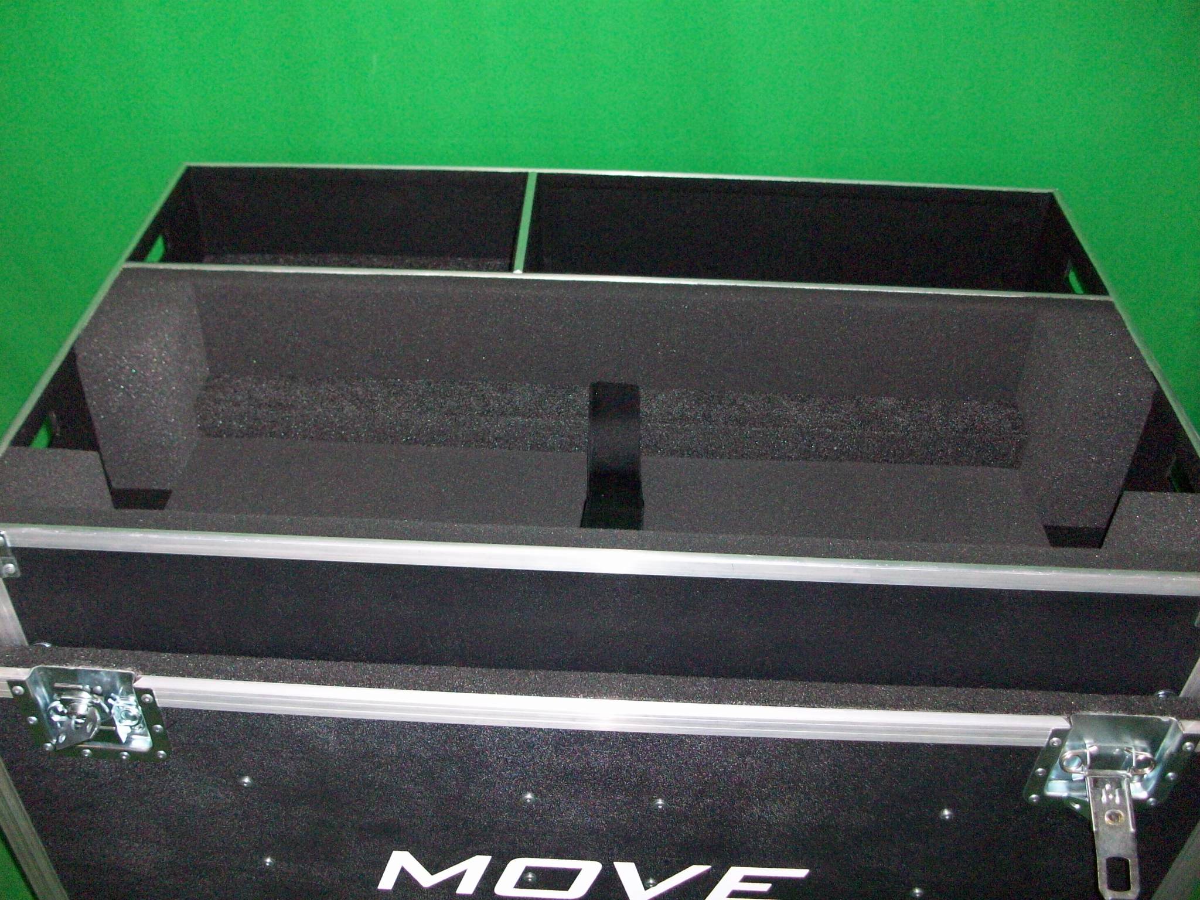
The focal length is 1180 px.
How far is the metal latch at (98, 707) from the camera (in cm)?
94.3
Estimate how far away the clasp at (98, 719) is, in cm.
94.3
